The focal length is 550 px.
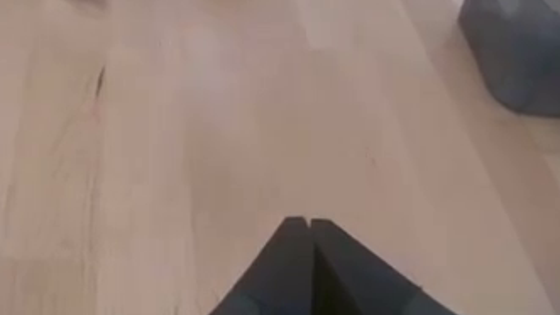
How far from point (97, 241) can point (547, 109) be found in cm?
31.6

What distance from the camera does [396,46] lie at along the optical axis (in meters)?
0.427

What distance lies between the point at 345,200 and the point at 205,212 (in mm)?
82

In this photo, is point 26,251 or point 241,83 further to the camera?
point 241,83

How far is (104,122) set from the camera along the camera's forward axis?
0.322 metres

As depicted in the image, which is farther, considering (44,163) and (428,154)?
(428,154)

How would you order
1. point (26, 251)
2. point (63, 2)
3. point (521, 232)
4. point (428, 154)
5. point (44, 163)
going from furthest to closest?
1. point (63, 2)
2. point (428, 154)
3. point (521, 232)
4. point (44, 163)
5. point (26, 251)

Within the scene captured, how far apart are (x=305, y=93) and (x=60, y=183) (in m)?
0.168

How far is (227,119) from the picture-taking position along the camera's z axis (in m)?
0.342

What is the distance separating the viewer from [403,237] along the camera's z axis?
310 millimetres

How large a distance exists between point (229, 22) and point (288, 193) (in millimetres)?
158

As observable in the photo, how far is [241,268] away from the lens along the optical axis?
0.910 feet

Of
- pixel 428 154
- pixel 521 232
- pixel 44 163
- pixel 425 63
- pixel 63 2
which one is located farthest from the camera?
pixel 425 63

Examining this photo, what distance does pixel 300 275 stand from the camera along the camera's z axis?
0.080 metres

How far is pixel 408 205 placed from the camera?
32.6cm

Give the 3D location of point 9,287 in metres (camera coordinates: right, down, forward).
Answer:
(-0.125, 0.060, 0.247)

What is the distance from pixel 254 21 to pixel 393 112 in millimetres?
125

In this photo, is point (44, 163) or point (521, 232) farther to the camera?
point (521, 232)

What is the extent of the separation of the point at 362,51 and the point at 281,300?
14.21 inches

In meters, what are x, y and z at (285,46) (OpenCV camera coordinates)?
(0.003, -0.080, 0.400)

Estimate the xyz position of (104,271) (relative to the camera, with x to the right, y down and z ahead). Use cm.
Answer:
(-8.5, 5.5, 26.1)

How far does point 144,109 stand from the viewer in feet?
1.097

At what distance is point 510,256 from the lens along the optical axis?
0.316m
